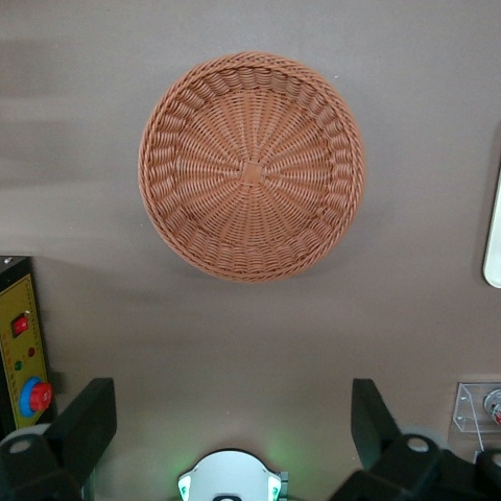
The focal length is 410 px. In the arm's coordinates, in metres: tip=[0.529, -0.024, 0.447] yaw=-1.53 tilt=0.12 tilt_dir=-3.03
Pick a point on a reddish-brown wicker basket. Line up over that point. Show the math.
Reddish-brown wicker basket: at (251, 153)
Going straight down, the gripper lands at: (253, 207)
Offset right in the image ≈ -0.002 m
Offset up in the image ≈ 0.074 m
Image right, in the arm's axes = (cos(yaw), sin(yaw)) = (cos(-1.53), sin(-1.53)) = (0.041, -0.999)
Image up, in the arm's axes = (-sin(yaw), cos(yaw)) = (0.999, 0.041)
Move = offset right × image right + offset up × image up = -0.002 × (0.041, -0.999) + 0.074 × (0.999, 0.041) = (0.074, 0.005) m
Target = tip + move = (0.529, -0.024) + (0.074, 0.005) = (0.603, -0.019) m
Length of the move = √(0.074² + 0.005²) = 0.074 m
Lined up to begin with (within 0.02 m)? 0.074 ≥ 0.02, so no
